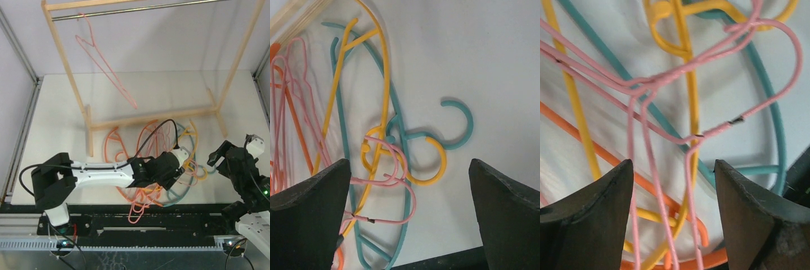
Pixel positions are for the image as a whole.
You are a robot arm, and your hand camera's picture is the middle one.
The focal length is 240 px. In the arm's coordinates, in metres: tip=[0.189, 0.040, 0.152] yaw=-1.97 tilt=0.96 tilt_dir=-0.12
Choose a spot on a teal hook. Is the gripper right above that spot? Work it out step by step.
Teal hook: at (470, 121)
Where the gripper would land: (456, 150)
Error right in the picture ≈ 0.016 m
Error up in the picture ≈ 0.033 m
Picture right, in the arm's axes = (cos(yaw), sin(yaw)) = (cos(-1.97), sin(-1.97)) = (-0.389, -0.921)
Picture up, in the arm's axes = (-sin(yaw), cos(yaw)) = (0.921, -0.389)
Move = error right × picture right + error up × picture up = 0.016 × (-0.389, -0.921) + 0.033 × (0.921, -0.389) = (0.024, -0.028) m
Target = tip + move = (0.189, 0.040) + (0.024, -0.028) = (0.213, 0.012) m
Distance to move = √(0.024² + (-0.028)²) = 0.037 m
Lined up (within 0.02 m)? 0.037 ≥ 0.02, so no
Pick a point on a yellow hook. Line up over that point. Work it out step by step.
Yellow hook: at (444, 160)
Where the gripper would land: (456, 150)
Error right in the picture ≈ -0.012 m
Error up in the picture ≈ -0.013 m
Picture right, in the arm's axes = (cos(yaw), sin(yaw)) = (cos(-1.97), sin(-1.97)) = (-0.389, -0.921)
Picture up, in the arm's axes = (-sin(yaw), cos(yaw)) = (0.921, -0.389)
Move = error right × picture right + error up × picture up = -0.012 × (-0.389, -0.921) + (-0.013) × (0.921, -0.389) = (-0.007, 0.016) m
Target = tip + move = (0.189, 0.040) + (-0.007, 0.016) = (0.182, 0.056) m
Distance to move = √((-0.007)² + 0.016²) = 0.017 m
Lined up before moving (within 0.02 m)? 0.017 < 0.02, so yes
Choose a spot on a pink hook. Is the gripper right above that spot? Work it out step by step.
Pink hook: at (414, 201)
Where the gripper would land: (456, 150)
Error right in the picture ≈ -0.050 m
Error up in the picture ≈ -0.064 m
Picture right, in the arm's axes = (cos(yaw), sin(yaw)) = (cos(-1.97), sin(-1.97)) = (-0.389, -0.921)
Picture up, in the arm's axes = (-sin(yaw), cos(yaw)) = (0.921, -0.389)
Move = error right × picture right + error up × picture up = -0.050 × (-0.389, -0.921) + (-0.064) × (0.921, -0.389) = (-0.039, 0.071) m
Target = tip + move = (0.189, 0.040) + (-0.039, 0.071) = (0.150, 0.111) m
Distance to move = √((-0.039)² + 0.071²) = 0.081 m
Lined up (within 0.02 m)? 0.081 ≥ 0.02, so no
